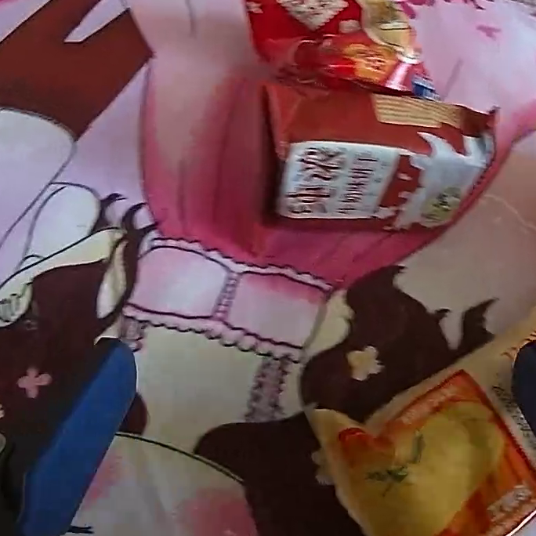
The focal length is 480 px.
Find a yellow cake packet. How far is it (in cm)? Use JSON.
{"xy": [447, 472], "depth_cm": 9.9}
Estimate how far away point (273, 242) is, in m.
0.15
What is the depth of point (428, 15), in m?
0.23
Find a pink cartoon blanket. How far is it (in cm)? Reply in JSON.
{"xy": [24, 171], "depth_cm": 14.6}
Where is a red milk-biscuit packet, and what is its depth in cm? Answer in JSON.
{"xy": [382, 161], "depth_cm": 13.4}
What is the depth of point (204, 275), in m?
0.14
